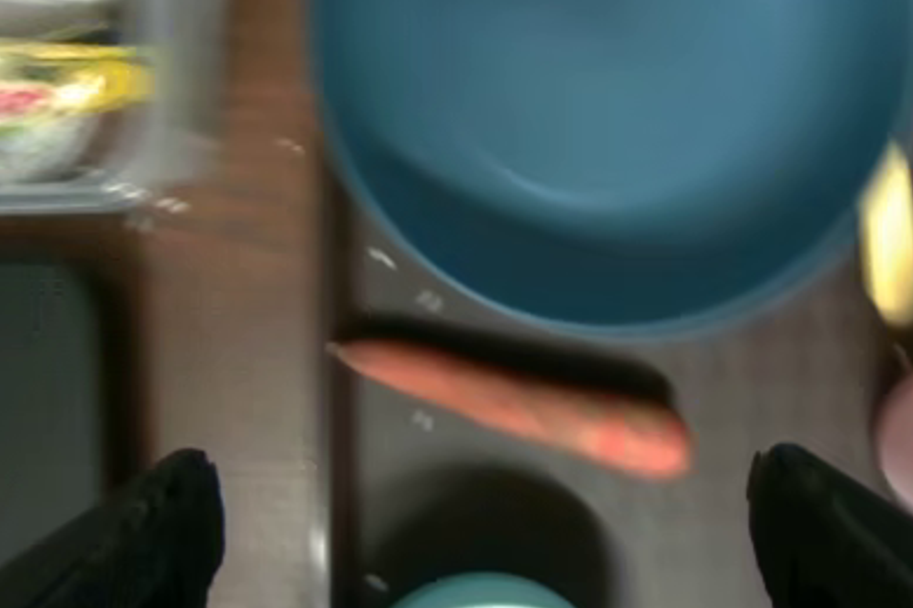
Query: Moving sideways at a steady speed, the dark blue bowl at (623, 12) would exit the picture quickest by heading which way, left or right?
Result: right
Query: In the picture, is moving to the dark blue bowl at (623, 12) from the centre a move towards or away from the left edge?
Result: away from
